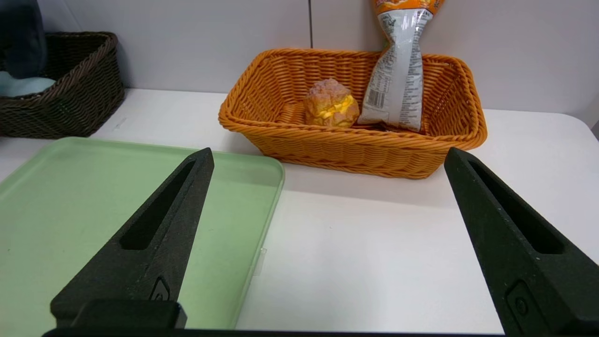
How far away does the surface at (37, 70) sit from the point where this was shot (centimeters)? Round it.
approx. 47 centimeters
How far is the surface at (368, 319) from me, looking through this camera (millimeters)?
approx. 270 millimeters
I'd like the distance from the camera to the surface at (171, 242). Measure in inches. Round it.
approx. 3 inches
